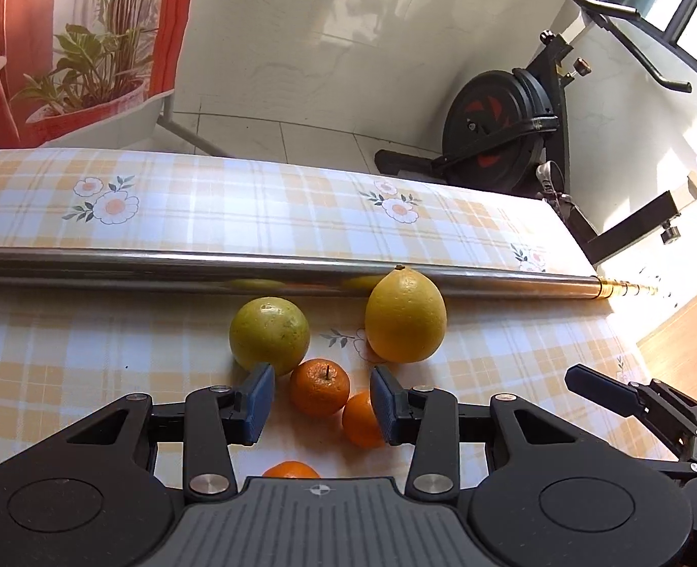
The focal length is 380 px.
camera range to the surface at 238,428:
0.095 m
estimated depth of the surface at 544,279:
0.358 m
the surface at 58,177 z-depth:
0.257 m
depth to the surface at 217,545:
0.044 m
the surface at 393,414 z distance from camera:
0.102 m
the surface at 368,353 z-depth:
0.267 m
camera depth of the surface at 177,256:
0.223 m
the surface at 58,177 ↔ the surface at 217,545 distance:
0.347 m
